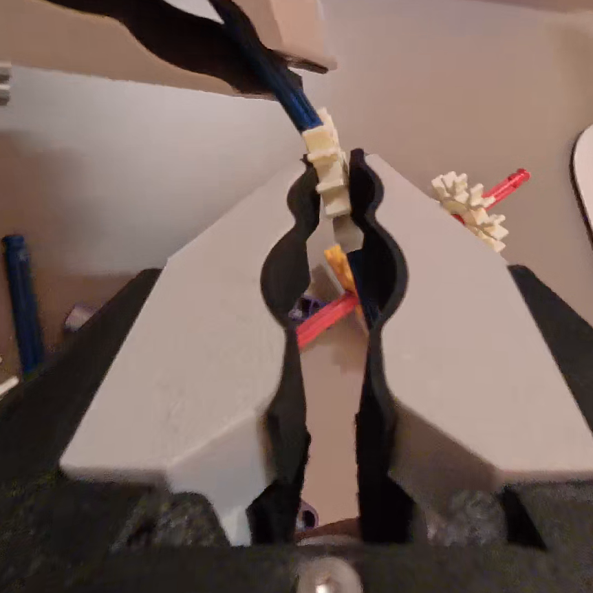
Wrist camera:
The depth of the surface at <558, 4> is 11 in.
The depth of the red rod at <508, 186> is 8 in.
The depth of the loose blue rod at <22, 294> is 7 in.
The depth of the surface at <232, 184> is 8 in.
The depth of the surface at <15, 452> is 3 in.
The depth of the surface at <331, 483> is 8 in.
